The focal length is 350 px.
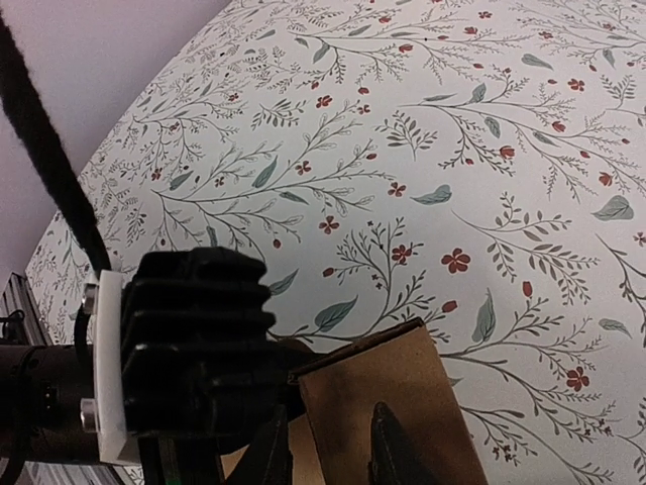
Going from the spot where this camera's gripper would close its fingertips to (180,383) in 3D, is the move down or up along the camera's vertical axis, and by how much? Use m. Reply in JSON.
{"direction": "up", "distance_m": 0.029}

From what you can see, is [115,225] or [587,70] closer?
[587,70]

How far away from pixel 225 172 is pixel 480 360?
267mm

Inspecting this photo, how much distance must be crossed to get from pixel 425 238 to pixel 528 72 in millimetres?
190

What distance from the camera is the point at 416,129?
25.7cm

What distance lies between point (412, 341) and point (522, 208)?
0.485 feet

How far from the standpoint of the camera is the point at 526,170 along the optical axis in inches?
8.25

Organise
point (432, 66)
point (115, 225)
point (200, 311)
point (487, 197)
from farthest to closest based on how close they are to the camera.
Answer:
point (115, 225) → point (432, 66) → point (487, 197) → point (200, 311)

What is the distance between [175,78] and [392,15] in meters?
0.343

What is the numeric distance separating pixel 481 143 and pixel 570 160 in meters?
0.069

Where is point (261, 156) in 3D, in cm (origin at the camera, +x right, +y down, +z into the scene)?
(-5.7, -7.7, 30.6)

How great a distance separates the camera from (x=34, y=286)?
15.21 inches

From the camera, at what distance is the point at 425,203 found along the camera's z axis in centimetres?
22.7

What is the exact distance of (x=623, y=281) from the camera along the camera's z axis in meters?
0.155

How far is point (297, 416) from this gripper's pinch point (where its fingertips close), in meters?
0.036

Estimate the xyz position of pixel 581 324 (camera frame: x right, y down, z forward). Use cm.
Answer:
(14.9, 4.9, 15.7)

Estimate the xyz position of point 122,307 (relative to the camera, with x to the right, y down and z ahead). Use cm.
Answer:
(-4.0, 1.3, 6.0)

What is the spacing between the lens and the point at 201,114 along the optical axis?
0.382m

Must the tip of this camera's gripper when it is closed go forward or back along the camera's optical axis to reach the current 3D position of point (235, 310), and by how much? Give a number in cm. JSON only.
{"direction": "back", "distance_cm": 3.8}

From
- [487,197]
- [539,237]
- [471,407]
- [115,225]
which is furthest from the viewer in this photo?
[115,225]

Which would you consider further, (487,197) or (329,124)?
(329,124)

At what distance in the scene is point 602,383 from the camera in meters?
0.138

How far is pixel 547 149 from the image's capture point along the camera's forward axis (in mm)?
209

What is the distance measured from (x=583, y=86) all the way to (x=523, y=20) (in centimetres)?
11.7

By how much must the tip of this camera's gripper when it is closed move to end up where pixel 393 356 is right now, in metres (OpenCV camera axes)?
(0.021, -0.015, 0.013)

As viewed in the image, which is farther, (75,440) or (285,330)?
(285,330)

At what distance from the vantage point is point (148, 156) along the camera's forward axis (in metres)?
0.390
